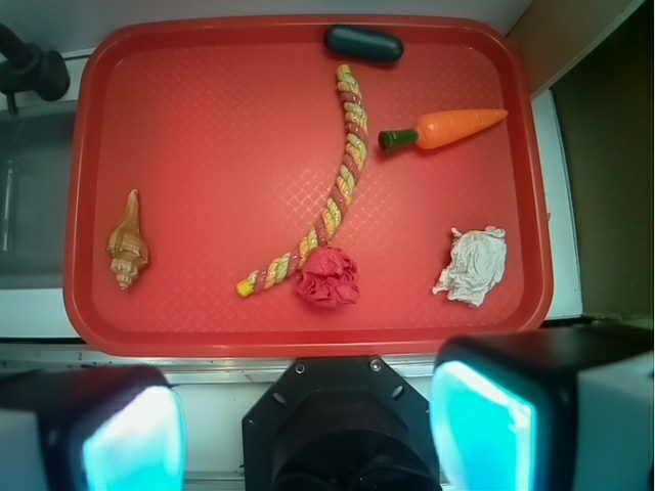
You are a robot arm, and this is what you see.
Distance of the white paper at (471,265) from the lens? 26.7 cm
please estimate depth for the red paper wad at (328,278) 25.6 cm
distance camera the toy carrot at (450,128) 28.3 cm
What is the direct line distance between the white paper at (471,265) and the surface at (581,317)? 13.6 cm
What's the range from the camera to the red tray at (204,153)? 29.7 cm
